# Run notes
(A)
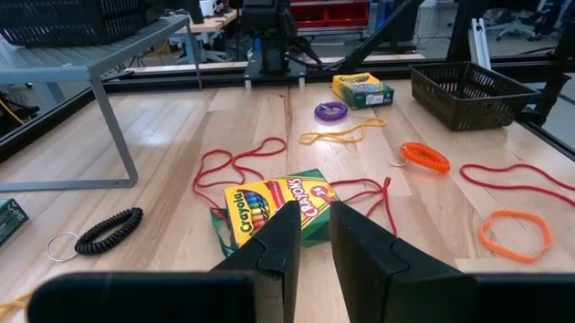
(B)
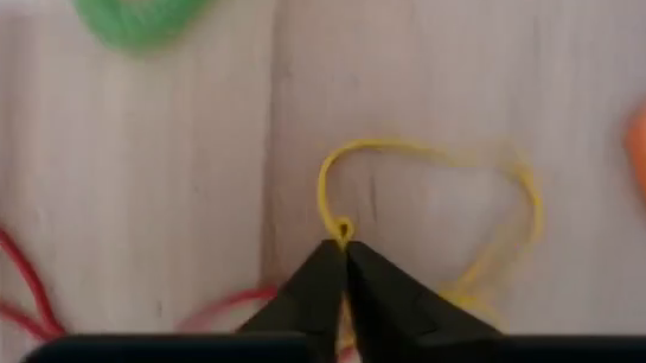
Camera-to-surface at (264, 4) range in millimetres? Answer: 105 millimeters.
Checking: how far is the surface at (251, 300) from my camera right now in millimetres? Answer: 108 millimeters.
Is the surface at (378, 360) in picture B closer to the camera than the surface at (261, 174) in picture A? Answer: Yes.
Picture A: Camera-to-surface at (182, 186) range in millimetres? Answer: 336 millimeters.
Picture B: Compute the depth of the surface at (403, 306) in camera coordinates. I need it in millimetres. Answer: 67 millimeters.
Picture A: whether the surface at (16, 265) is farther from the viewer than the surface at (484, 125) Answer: No.
